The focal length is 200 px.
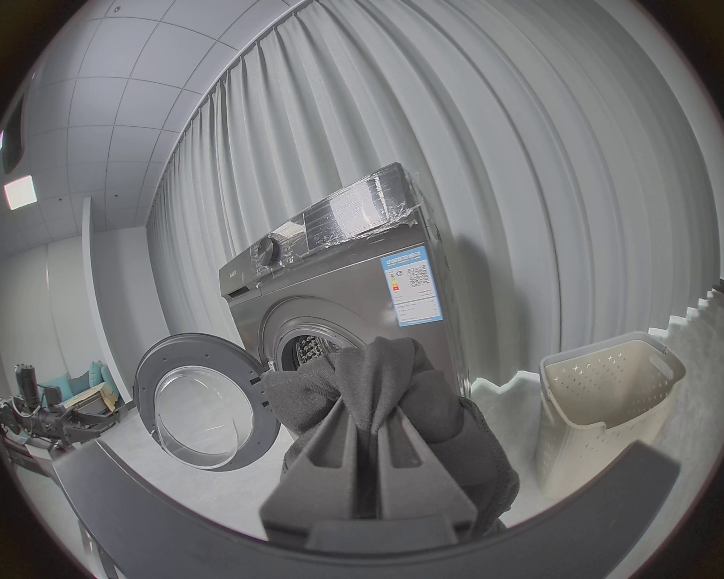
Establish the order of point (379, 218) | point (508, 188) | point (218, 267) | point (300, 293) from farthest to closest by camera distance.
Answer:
point (218, 267)
point (508, 188)
point (300, 293)
point (379, 218)

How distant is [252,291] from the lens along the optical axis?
0.451m

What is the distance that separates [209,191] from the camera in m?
1.247

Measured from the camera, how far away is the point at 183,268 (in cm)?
176.9

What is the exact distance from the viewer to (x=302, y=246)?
34.1 cm

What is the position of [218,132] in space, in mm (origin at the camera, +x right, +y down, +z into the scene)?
(-1156, -1254, 1072)

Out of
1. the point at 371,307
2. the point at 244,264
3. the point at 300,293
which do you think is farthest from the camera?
the point at 244,264

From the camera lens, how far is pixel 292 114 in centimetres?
83.7

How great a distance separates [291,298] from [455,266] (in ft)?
2.200

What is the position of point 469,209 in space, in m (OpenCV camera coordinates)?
(0.407, -0.307, 0.665)

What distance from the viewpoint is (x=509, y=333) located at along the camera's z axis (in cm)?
70.3

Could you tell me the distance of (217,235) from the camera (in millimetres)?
1289

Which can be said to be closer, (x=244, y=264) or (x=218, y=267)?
(x=244, y=264)

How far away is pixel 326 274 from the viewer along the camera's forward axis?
338 mm

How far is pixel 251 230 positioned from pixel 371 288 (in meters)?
1.143

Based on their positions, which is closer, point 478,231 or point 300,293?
point 300,293

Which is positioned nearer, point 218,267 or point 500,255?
point 500,255

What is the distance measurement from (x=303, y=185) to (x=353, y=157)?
1.148 feet

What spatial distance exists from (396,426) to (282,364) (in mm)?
506

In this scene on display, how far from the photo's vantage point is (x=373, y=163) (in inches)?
31.27

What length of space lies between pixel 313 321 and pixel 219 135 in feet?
5.850

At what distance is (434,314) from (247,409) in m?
0.563

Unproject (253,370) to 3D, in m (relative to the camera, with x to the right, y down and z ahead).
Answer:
(-0.301, 0.225, 0.474)
